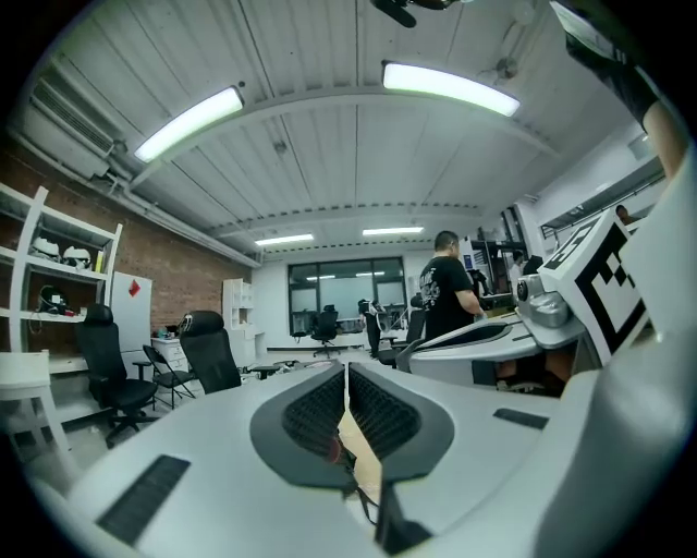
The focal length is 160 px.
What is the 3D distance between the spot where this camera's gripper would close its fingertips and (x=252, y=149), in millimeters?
2364

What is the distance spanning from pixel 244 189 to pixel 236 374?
8.053 feet

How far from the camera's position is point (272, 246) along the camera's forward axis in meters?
4.327

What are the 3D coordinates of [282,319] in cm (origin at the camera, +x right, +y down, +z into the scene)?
(-185.9, 111.4, 444.2)

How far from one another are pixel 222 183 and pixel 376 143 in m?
2.165

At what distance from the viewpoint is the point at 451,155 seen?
165.3 cm

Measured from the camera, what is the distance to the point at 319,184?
2.245 meters

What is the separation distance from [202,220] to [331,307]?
142.70 inches

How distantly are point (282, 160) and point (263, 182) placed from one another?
0.517m

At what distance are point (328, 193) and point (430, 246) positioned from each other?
11.780 ft

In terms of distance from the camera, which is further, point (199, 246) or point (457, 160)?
point (199, 246)

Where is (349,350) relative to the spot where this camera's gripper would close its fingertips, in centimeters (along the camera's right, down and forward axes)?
(2.6, 177.7, 401.5)

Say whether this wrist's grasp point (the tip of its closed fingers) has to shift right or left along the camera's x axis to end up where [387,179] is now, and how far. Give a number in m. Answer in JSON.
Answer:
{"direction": "right", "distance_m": 0.582}

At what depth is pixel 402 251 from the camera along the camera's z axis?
185.23 inches

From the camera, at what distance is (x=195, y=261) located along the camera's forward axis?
103.41 inches

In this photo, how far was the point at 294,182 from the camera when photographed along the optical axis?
7.008ft

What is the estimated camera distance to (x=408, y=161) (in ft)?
6.082

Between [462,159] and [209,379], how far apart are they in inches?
141.50

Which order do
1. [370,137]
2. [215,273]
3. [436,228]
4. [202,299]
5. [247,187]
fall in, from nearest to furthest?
[370,137], [247,187], [202,299], [215,273], [436,228]

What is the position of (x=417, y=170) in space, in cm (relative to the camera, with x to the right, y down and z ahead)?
(100.9, -159.7, 200.6)

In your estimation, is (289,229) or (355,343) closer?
(289,229)

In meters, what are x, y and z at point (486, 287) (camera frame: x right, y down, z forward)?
(4.048, 0.183, 3.970)

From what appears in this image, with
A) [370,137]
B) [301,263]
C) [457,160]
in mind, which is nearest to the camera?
[370,137]

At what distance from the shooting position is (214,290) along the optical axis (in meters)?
3.121

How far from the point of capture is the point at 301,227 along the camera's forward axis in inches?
136.85

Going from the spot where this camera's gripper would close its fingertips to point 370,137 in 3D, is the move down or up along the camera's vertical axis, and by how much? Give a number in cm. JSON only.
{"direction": "up", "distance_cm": 167.8}

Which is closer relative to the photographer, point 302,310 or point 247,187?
point 247,187
